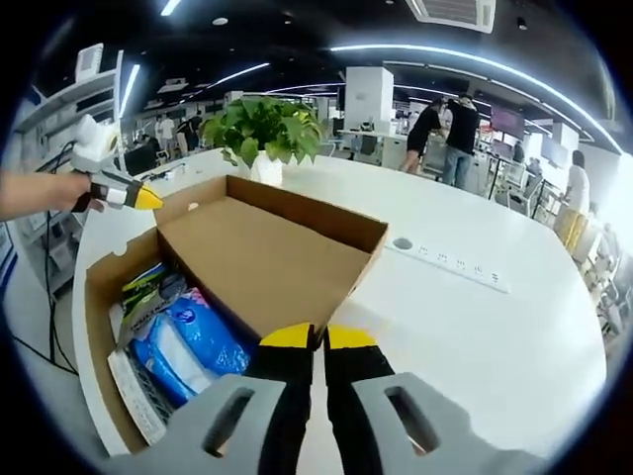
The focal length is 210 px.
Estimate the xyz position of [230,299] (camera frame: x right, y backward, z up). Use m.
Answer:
(-0.075, -0.164, -0.057)

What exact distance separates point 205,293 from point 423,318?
0.269 meters

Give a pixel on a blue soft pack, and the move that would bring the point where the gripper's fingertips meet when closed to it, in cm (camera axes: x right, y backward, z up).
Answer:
(198,336), offset (-11.1, -1.1, -3.1)

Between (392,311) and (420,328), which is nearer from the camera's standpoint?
(420,328)

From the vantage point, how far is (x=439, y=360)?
0.599 feet

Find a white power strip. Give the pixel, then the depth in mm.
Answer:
(450, 265), 331 mm

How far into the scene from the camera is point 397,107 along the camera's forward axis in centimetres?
519.9

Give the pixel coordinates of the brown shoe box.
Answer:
(99, 297)

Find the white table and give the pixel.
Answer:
(495, 336)

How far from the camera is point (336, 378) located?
0.203 feet

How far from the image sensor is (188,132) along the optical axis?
4.146m

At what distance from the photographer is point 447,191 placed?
0.702m

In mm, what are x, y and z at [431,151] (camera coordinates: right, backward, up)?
(1568, -2394, 1120)

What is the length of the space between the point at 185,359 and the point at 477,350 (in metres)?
0.326

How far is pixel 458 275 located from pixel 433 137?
9.022 ft

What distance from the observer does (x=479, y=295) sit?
0.261 meters

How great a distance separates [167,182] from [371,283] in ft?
3.177

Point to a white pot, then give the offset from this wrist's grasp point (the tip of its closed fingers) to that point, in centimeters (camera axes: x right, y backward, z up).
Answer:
[267, 171], offset (-16.2, -47.5, 24.4)

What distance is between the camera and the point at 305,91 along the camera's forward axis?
17.435 feet

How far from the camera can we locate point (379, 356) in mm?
74

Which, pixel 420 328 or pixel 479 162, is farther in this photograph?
pixel 479 162

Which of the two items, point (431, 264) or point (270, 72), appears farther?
point (270, 72)
